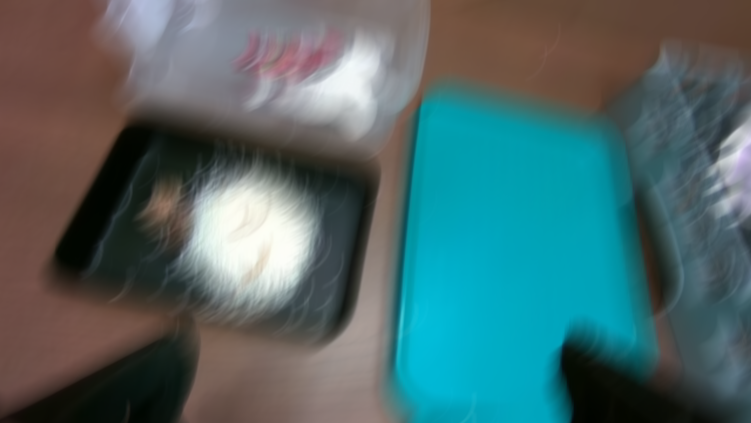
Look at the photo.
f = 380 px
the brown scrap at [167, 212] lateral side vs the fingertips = left
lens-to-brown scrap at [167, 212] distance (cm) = 37.7
